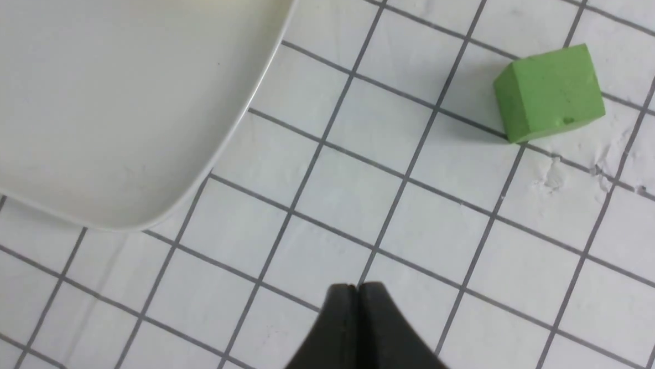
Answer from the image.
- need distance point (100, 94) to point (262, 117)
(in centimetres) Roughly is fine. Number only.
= 9
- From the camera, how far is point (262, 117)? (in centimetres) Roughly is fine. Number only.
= 27
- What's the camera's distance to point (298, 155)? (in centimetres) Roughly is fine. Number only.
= 27
